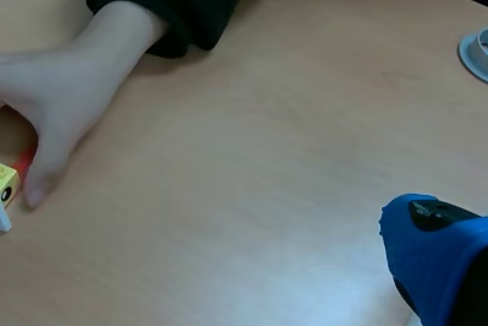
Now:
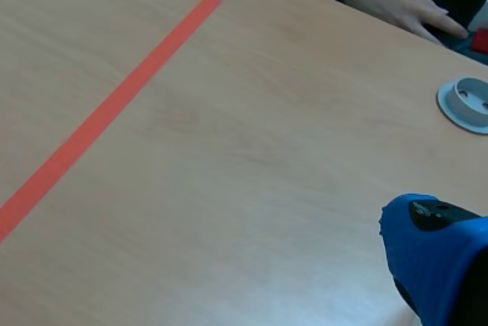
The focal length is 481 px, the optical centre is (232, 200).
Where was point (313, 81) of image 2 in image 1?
[330, 34]
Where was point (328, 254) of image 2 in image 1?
[346, 208]
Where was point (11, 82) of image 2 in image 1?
[21, 36]
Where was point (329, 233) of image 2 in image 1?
[347, 187]
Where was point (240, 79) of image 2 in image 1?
[254, 31]
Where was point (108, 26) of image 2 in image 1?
out of view
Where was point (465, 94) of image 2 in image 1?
out of view
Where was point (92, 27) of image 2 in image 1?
out of view
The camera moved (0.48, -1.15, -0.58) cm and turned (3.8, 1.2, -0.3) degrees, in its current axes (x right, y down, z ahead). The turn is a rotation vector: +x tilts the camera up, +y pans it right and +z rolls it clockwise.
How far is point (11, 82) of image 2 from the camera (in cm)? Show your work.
Same point in image 1: (21, 36)
Lens distortion: small
With the camera's turn undone = (21, 36) rotated by (-3.8, -1.2, 0.3) degrees = (14, 68)
Shift in y = 68 - 82 = -14 px
Pixels from centre = 68 - 200 = -132 px
Depth = (focal length * move down - pixels from centre * move ahead) / shift = (481 * (-1.15) - (-132) * (-0.58)) / (-14) = (-553.15 - 76.56) / (-14) = -629.71 / (-14) = 45.0 cm
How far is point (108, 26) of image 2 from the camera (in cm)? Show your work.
Same point in image 1: out of view, so can't triangulate
Depth ≈ 51.7 cm
